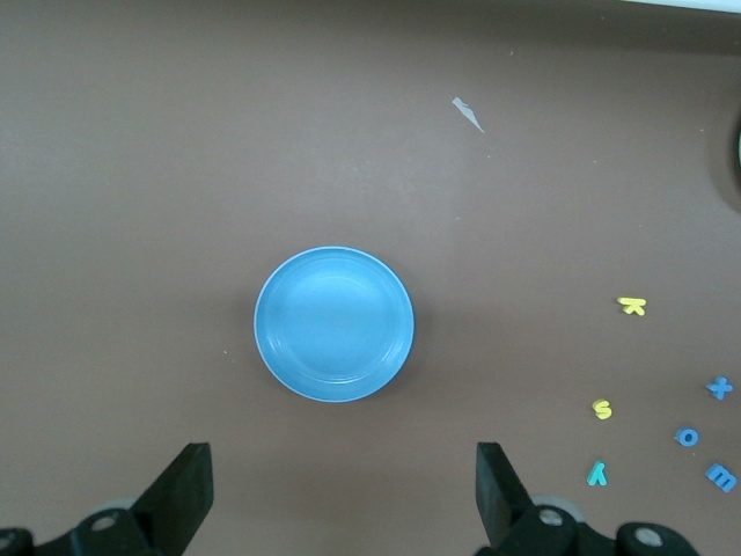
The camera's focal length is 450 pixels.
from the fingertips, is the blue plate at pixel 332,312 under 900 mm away yes
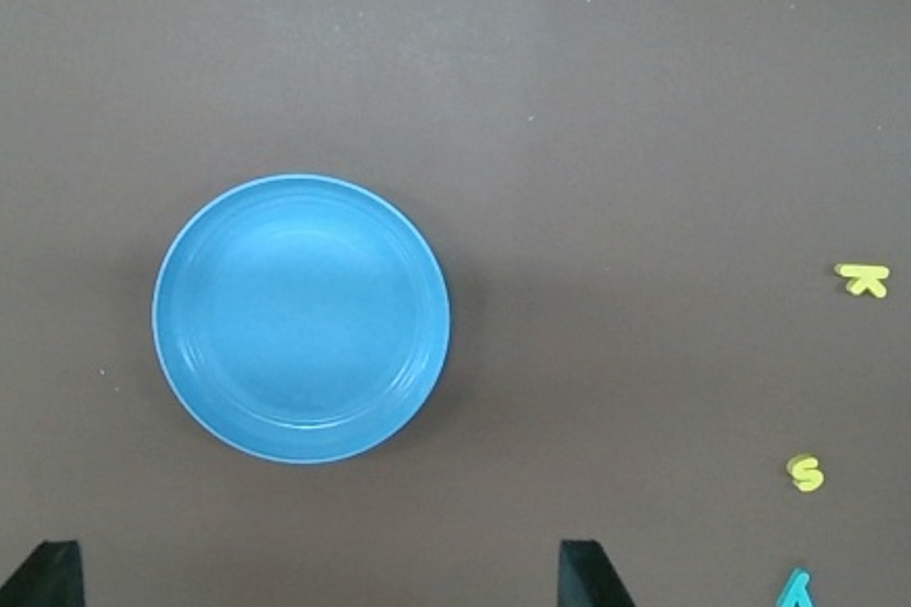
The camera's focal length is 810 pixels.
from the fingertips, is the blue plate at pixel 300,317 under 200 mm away no
